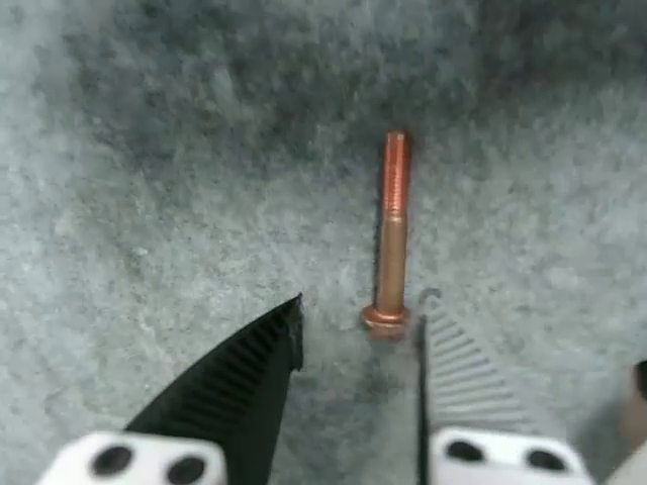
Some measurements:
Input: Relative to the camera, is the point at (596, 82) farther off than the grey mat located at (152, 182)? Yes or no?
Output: No.
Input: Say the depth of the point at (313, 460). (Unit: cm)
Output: 21.0 cm.
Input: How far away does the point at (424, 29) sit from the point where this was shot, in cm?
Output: 14.8 cm.
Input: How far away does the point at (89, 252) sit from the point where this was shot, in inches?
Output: 8.1 in.
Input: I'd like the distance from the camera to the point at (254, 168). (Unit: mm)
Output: 176 mm.
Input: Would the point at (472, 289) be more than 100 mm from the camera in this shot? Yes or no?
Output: Yes.
